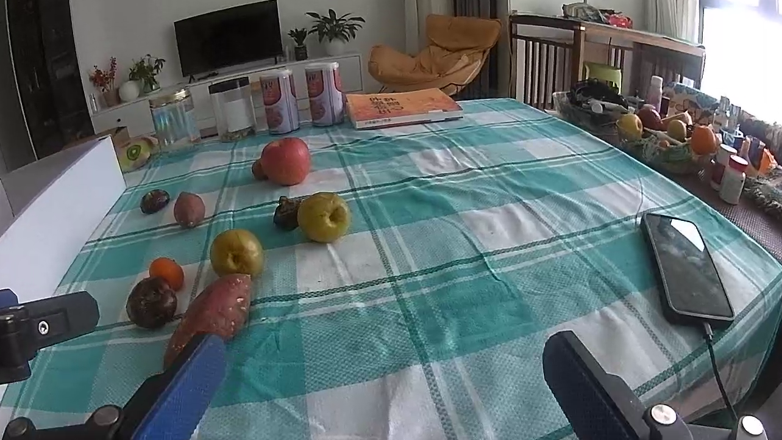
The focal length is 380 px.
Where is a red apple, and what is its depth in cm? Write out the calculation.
Pixel: (283, 159)
Edge pixels: (285, 138), (285, 185)
Span in pixels = 185 − 138 = 47 px
Actual span ≈ 6.1 cm
Distance = focal length × actual span / span in pixels = 380 × 6.1 / 47 = 49.3 cm
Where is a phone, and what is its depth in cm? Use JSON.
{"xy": [693, 288], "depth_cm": 24.1}
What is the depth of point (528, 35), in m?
2.160
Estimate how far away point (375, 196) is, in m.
0.438
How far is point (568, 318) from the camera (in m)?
0.254
